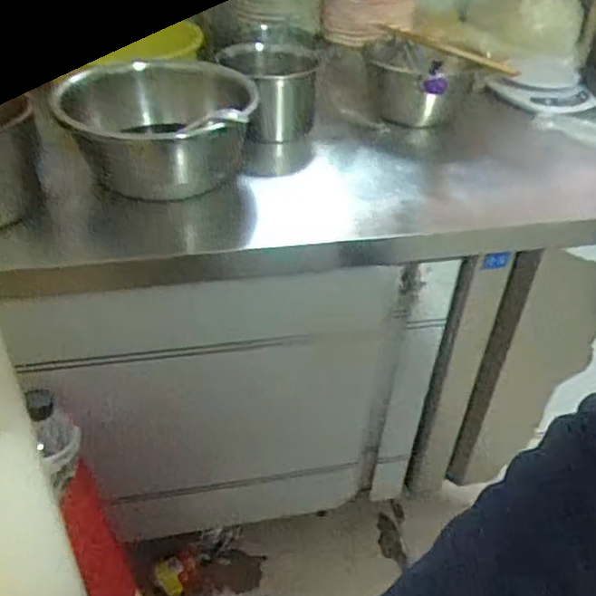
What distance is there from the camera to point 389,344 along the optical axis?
2.877ft

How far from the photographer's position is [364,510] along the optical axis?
122.8cm

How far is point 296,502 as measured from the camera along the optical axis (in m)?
1.05

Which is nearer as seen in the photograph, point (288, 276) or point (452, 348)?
point (288, 276)

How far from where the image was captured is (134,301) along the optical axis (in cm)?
71.4

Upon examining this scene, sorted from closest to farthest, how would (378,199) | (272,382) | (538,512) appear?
(538,512) < (378,199) < (272,382)

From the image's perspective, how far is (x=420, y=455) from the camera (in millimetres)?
1102

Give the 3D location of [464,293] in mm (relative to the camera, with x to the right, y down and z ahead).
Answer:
(227, -7, 833)

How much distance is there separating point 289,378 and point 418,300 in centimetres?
21.5

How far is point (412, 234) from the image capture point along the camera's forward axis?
726mm

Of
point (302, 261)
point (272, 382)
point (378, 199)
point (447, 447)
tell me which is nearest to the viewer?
point (302, 261)

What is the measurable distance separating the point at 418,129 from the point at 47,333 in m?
0.58

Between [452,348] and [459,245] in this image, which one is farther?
[452,348]

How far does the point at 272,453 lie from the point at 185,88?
0.56 metres

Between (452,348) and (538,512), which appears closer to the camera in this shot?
(538,512)

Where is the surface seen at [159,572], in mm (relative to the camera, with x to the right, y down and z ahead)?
(-248, 494, 1098)

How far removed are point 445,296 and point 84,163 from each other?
19.15 inches

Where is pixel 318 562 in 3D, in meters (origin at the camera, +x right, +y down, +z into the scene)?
(0.040, 0.521, 1.204)

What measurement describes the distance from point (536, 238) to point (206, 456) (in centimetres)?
57.1

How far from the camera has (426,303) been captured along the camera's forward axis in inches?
32.80

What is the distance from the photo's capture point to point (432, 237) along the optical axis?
0.73 m

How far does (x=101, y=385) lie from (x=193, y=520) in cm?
34.4

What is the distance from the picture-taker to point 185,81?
0.75 m
